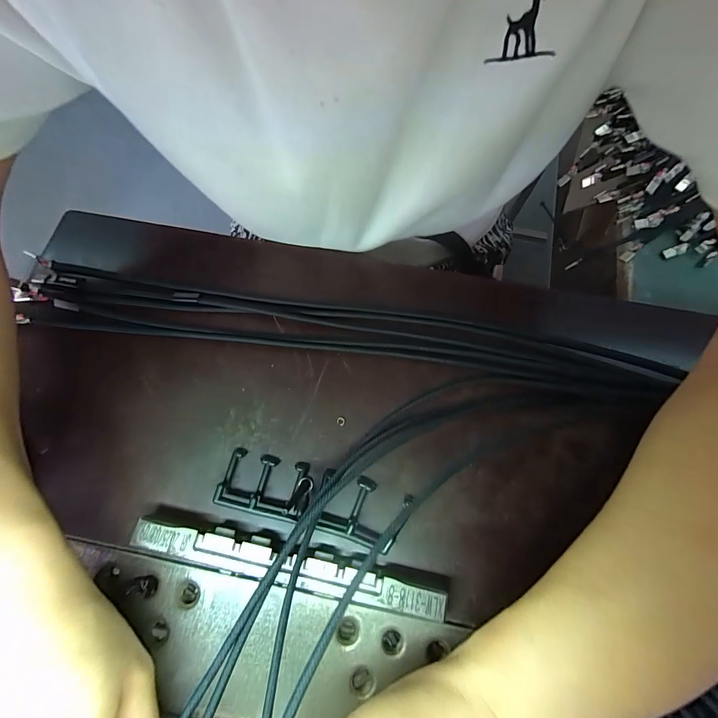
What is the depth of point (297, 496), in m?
0.214
